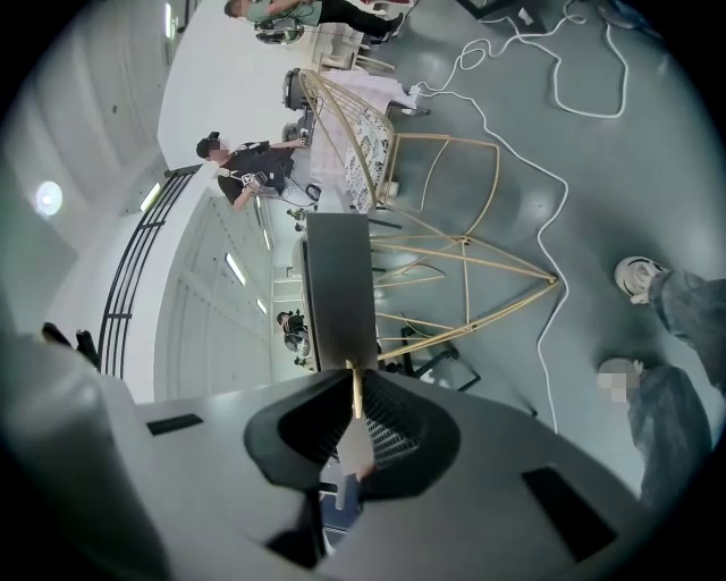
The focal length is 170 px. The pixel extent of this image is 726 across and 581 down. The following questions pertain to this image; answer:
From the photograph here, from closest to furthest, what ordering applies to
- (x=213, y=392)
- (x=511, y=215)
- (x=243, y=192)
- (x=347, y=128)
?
(x=347, y=128)
(x=511, y=215)
(x=243, y=192)
(x=213, y=392)

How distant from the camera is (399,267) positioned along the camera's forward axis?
1.310 metres

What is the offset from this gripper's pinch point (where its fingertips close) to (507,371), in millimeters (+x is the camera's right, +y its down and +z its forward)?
(604, 293, 423)

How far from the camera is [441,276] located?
0.887 m

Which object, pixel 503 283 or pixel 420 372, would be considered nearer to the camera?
pixel 503 283

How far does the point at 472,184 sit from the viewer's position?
2.034 ft

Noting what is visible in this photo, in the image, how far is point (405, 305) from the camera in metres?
1.255

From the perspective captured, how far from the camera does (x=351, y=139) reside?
0.309 meters

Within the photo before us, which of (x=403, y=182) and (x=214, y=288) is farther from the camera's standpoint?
(x=214, y=288)

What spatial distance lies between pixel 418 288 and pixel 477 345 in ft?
1.698

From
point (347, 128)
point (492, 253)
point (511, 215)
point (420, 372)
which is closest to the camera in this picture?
point (347, 128)

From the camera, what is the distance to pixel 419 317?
3.637ft

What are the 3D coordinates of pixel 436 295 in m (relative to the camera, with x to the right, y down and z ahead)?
(0.435, 0.051, 0.942)

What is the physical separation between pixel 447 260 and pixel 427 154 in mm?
667

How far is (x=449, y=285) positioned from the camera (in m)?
0.835

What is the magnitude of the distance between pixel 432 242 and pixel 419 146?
658mm

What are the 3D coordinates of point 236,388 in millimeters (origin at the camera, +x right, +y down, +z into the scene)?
(-2752, 2258, 2974)

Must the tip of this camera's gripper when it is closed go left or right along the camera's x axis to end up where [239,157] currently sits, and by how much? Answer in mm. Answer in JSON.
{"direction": "left", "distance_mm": 945}

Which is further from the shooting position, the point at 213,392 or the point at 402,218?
the point at 213,392

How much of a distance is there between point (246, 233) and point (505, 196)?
607.1cm

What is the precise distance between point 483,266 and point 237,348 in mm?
4760

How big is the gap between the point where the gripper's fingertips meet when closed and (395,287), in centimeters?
131.1

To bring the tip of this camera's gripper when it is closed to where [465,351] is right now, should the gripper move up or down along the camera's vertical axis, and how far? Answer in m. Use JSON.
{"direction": "down", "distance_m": 0.269}

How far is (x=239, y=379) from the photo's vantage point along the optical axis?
323.7 cm

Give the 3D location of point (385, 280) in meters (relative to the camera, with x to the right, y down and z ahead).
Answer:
(0.220, -0.054, 1.546)

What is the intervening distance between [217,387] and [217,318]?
133.3 cm

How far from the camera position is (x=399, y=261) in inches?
51.89
